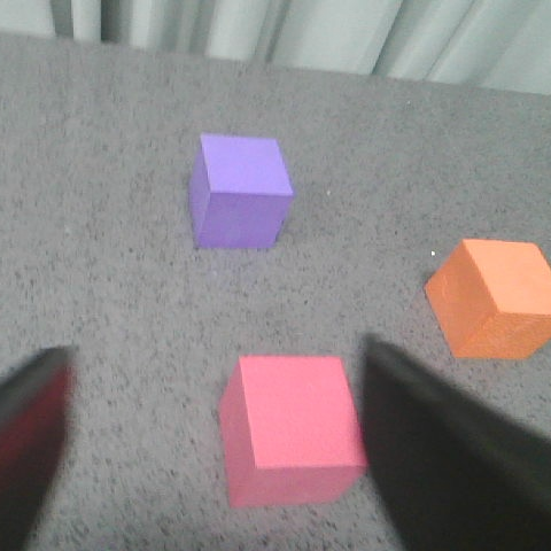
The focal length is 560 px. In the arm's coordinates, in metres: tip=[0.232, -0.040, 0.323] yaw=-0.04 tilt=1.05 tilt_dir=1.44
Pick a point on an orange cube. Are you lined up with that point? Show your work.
Orange cube: at (498, 299)
Where the gripper would land if lowered straight down: below the picture
Error right in the picture ≈ 0.222 m
Error up in the picture ≈ 0.166 m
Picture right, in the arm's axes = (cos(yaw), sin(yaw)) = (cos(-0.04), sin(-0.04)) = (0.999, -0.040)
Picture up, in the arm's axes = (-sin(yaw), cos(yaw)) = (0.040, 0.999)
Move = error right * picture right + error up * picture up = 0.222 * (0.999, -0.040) + 0.166 * (0.040, 0.999) = (0.228, 0.157) m
Target = tip + move = (0.232, -0.040) + (0.228, 0.157) = (0.460, 0.117) m
Distance to move = sqrt(0.228^2 + 0.157^2) = 0.277 m
Lined up (within 0.02 m)? 0.277 >= 0.02, so no
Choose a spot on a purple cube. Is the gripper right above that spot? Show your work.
Purple cube: at (240, 189)
Where the gripper would land if lowered straight down: below the picture
Error right in the picture ≈ 0.051 m
Error up in the picture ≈ 0.231 m
Picture right, in the arm's axes = (cos(yaw), sin(yaw)) = (cos(-0.04), sin(-0.04)) = (0.999, -0.040)
Picture up, in the arm's axes = (-sin(yaw), cos(yaw)) = (0.040, 0.999)
Move = error right * picture right + error up * picture up = 0.051 * (0.999, -0.040) + 0.231 * (0.040, 0.999) = (0.060, 0.229) m
Target = tip + move = (0.232, -0.040) + (0.060, 0.229) = (0.292, 0.189) m
Distance to move = sqrt(0.060^2 + 0.229^2) = 0.237 m
Lined up (within 0.02 m)? 0.237 >= 0.02, so no
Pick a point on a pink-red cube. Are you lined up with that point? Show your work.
Pink-red cube: at (292, 435)
Where the gripper would land if lowered straight down: below the picture
Error right in the picture ≈ 0.074 m
Error up in the picture ≈ 0.061 m
Picture right, in the arm's axes = (cos(yaw), sin(yaw)) = (cos(-0.04), sin(-0.04)) = (0.999, -0.040)
Picture up, in the arm's axes = (-sin(yaw), cos(yaw)) = (0.040, 0.999)
Move = error right * picture right + error up * picture up = 0.074 * (0.999, -0.040) + 0.061 * (0.040, 0.999) = (0.076, 0.058) m
Target = tip + move = (0.232, -0.040) + (0.076, 0.058) = (0.308, 0.018) m
Distance to move = sqrt(0.076^2 + 0.058^2) = 0.096 m
Lined up (within 0.02 m)? 0.096 >= 0.02, so no
